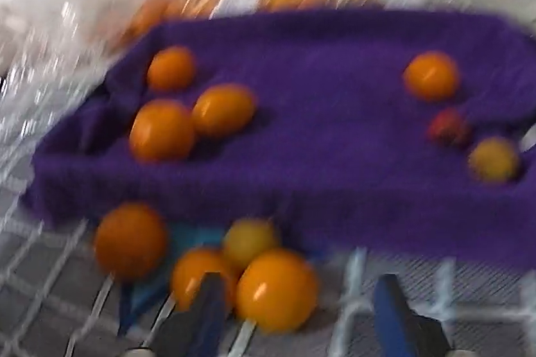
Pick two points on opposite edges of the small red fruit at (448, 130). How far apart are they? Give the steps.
True size ≈ 2.2 cm
Edges: (435, 116), (462, 144)
Size in the image = sqrt((462 - 435)^2 + (144 - 116)^2) = 39 px
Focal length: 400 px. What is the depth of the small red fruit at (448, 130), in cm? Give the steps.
Distance from the camera = focal length * true size / size in the image = 400 * 2.2 / 39 = 22.6 cm
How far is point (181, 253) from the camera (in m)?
0.204
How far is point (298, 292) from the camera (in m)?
0.158
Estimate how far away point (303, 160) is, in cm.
23.4
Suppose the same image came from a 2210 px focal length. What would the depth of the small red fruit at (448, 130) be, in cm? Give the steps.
Distance from the camera = focal length * true size / size in the image = 2210 * 2.2 / 39 = 124.7 cm
